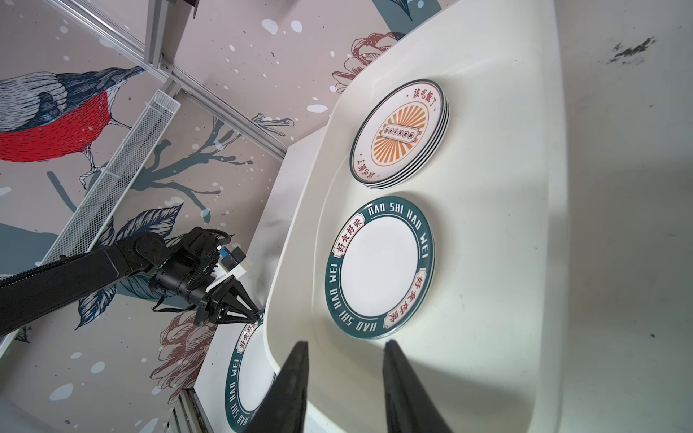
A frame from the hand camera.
Tell me if the spot at pixel column 483, row 267 is nearer to the camera than 400 millimetres. Return a boolean.
true
The spot at pixel column 603, row 180 — depth? Roughly is fine.
The photo places the spot at pixel column 603, row 180 at a depth of 209 millimetres.
Taking depth into account, what's the distance between the spot at pixel column 401, row 88 and the spot at pixel column 483, row 267? Roughly is fine.
The 3D distance between the spot at pixel column 401, row 88 and the spot at pixel column 483, row 267 comes to 311 millimetres.
Does the spot at pixel column 72, row 188 fall at a range of less than 910 millimetres from the camera? Return a boolean.
true
